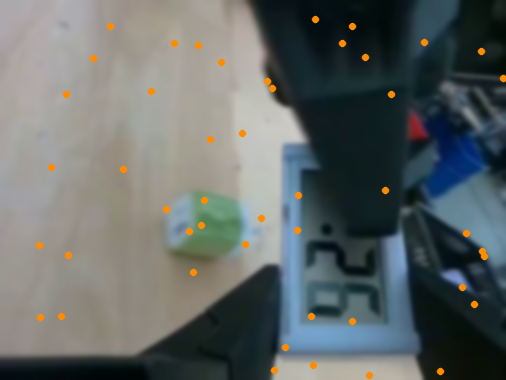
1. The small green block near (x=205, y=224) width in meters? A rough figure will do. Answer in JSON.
{"value_m": 0.04}
